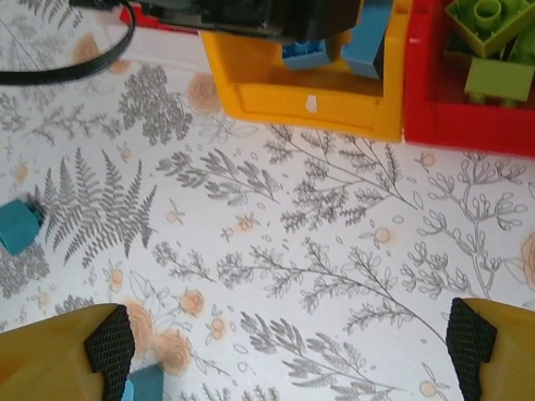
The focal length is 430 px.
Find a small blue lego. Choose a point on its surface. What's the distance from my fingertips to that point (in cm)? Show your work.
Where the fingertips would meet: pixel (289, 320), depth ~ 9.3 cm
Small blue lego: pixel (14, 226), depth ~ 36.0 cm
Forward = object depth - fingertip depth = 36.0 - 9.3 = 26.7 cm
Right of the fingertips ~ -23.1 cm
Down from the fingertips ~ 2.2 cm
Total distance = sqrt(forward**2 + right**2 + down**2) = sqrt(26.7**2 + (-23.1)**2 + 2.2**2) = 35.4 cm
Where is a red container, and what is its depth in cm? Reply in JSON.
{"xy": [499, 131], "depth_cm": 21.4}
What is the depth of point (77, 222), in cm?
36.2
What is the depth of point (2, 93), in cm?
43.5
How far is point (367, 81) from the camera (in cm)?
28.5
